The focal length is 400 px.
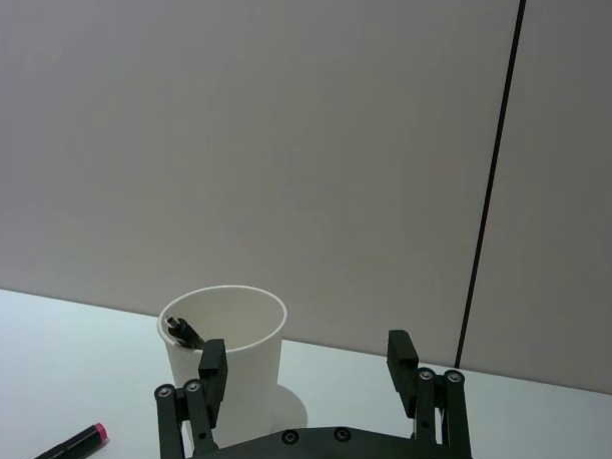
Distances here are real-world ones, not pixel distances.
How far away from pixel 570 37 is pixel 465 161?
10.7cm

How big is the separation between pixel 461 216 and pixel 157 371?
322 mm

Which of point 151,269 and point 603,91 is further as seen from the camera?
point 151,269

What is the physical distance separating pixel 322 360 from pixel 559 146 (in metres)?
0.286

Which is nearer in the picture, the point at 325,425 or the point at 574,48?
the point at 574,48

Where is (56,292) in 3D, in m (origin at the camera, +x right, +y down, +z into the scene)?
(-0.328, 0.082, 0.507)

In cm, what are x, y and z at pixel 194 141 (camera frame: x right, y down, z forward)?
(-10.8, -8.5, 38.3)

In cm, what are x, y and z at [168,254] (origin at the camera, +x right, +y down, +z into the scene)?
(-15.5, 2.8, 44.1)

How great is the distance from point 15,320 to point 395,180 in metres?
0.460

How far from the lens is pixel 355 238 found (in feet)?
1.233

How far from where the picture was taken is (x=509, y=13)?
282mm

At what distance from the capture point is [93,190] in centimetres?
43.5

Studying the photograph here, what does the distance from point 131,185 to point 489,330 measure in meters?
0.391

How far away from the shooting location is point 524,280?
0.348m

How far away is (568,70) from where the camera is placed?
0.284 metres

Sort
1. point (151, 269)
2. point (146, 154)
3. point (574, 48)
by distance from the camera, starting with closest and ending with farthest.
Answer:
point (574, 48) → point (146, 154) → point (151, 269)

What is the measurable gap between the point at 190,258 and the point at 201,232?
3.7 centimetres

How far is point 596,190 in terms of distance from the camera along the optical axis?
307 millimetres

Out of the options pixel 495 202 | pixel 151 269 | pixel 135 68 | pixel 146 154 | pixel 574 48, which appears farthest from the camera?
pixel 151 269

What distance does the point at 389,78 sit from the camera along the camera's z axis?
318mm

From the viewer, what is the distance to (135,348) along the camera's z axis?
1.368 ft

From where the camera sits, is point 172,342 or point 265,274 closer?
point 172,342

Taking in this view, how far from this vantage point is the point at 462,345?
1.269ft
